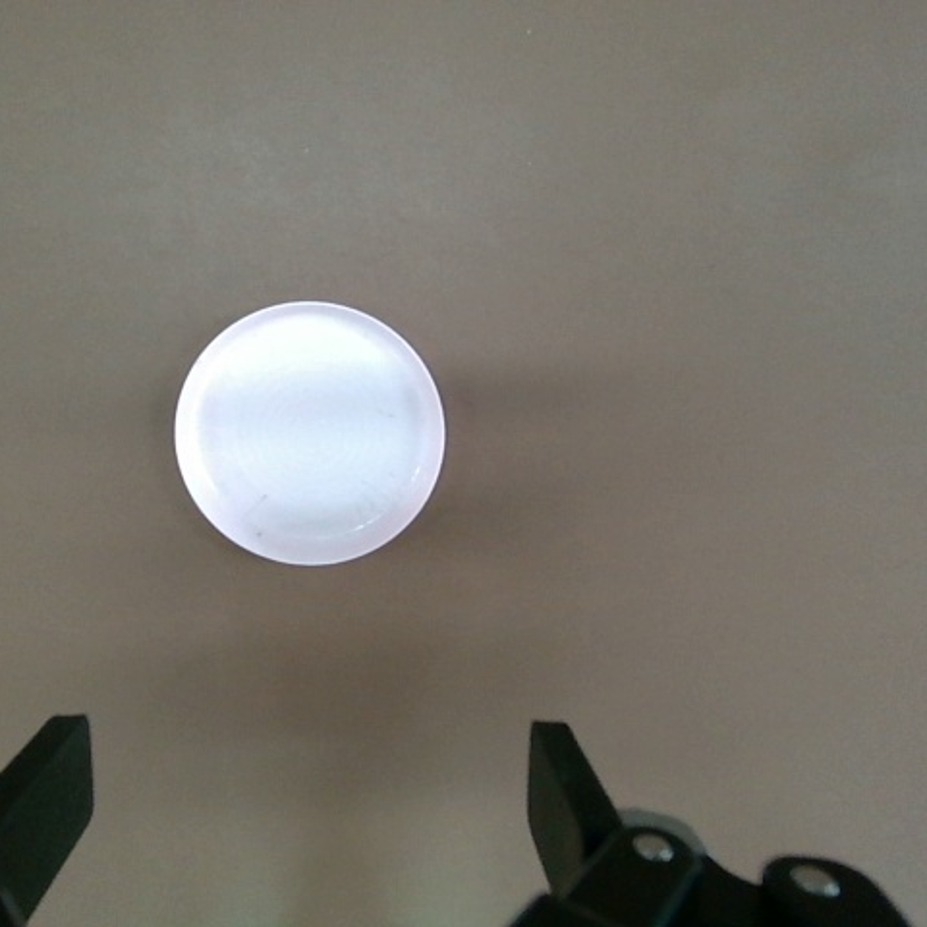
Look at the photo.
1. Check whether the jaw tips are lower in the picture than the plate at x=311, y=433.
yes
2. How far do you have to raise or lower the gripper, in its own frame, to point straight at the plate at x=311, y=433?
0.040 m up
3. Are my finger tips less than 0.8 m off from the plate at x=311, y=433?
yes
